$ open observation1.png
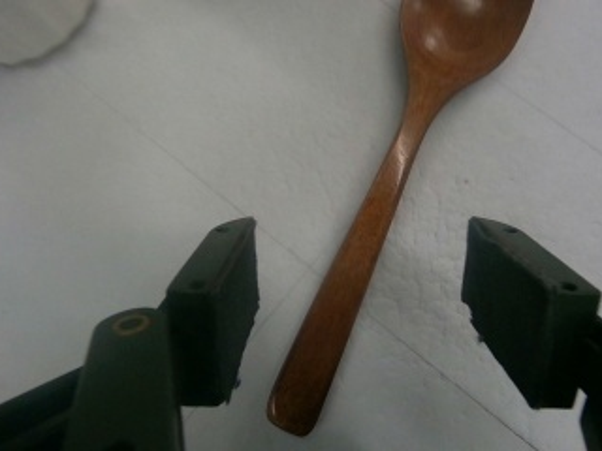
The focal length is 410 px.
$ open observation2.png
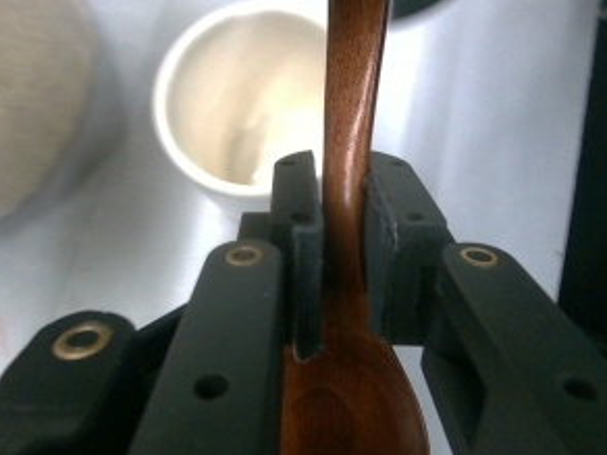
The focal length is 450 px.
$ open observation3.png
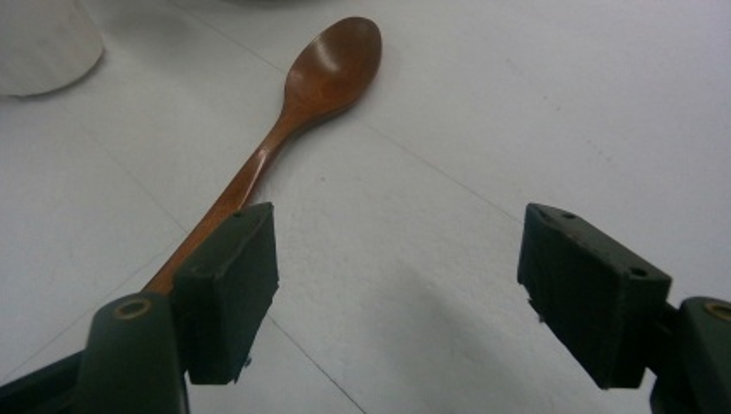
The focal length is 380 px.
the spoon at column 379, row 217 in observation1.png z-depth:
12.8 centimeters
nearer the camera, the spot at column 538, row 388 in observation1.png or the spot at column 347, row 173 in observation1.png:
the spot at column 538, row 388 in observation1.png
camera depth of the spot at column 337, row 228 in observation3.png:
15.4 centimeters
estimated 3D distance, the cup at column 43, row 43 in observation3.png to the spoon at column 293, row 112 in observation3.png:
12.4 centimeters
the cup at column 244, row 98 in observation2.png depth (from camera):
17.1 centimeters
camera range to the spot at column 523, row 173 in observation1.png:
13.5 centimeters
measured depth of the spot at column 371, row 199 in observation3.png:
16.1 centimeters
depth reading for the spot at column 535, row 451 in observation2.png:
5.1 centimeters
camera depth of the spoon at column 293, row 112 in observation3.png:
17.3 centimeters
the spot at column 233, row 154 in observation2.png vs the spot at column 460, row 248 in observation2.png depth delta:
10.3 centimeters
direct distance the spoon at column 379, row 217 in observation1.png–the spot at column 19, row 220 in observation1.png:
12.1 centimeters
